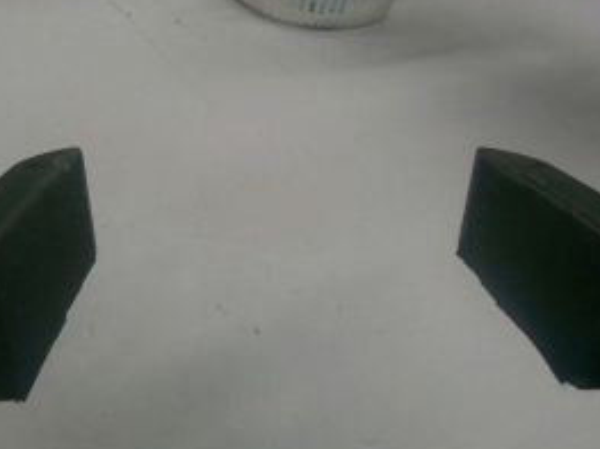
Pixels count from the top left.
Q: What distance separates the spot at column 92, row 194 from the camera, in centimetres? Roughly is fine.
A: About 19 centimetres.
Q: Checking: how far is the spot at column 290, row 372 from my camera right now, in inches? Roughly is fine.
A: About 6 inches.
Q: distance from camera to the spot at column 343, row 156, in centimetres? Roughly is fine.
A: About 24 centimetres.
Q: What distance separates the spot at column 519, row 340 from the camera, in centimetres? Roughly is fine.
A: About 19 centimetres.
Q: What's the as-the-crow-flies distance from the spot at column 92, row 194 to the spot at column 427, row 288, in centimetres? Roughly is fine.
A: About 14 centimetres.
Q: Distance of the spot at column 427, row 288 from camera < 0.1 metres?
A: No.
